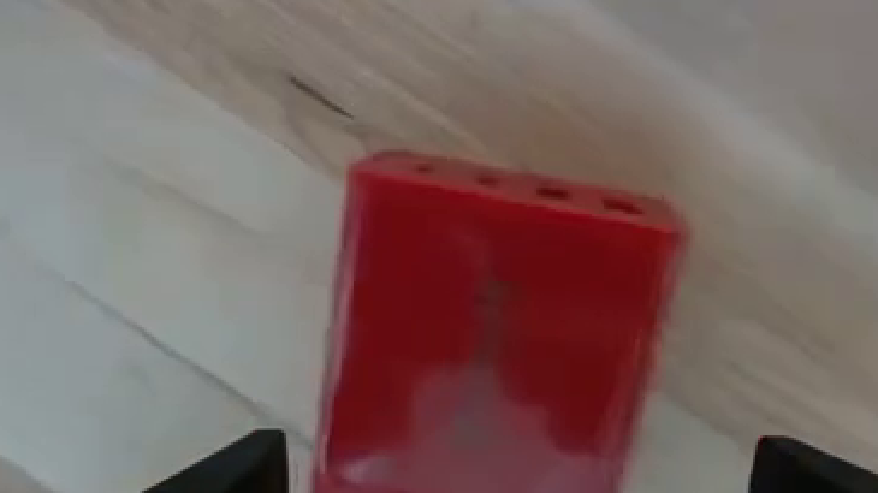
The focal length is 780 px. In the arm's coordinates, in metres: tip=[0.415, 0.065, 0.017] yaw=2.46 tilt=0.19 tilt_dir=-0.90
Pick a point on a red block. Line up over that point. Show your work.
Red block: pixel (487, 366)
Where the gripper would land: (527, 467)
Offset right in the image ≈ -0.006 m
Offset up in the image ≈ 0.014 m
Image right, in the arm's axes = (cos(yaw), sin(yaw)) = (cos(2.46), sin(2.46)) = (-0.777, 0.630)
Image up, in the arm's axes = (-sin(yaw), cos(yaw)) = (-0.630, -0.777)
Move = offset right · image right + offset up · image up = -0.006 · (-0.777, 0.630) + 0.014 · (-0.630, -0.777) = (-0.004, -0.015) m
Goal = tip + move = (0.415, 0.065) + (-0.004, -0.015) = (0.411, 0.050) m
Distance to move = √((-0.004)² + (-0.015)²) = 0.016 m
Lined up already (within 0.02 m)? 0.016 < 0.02, so yes
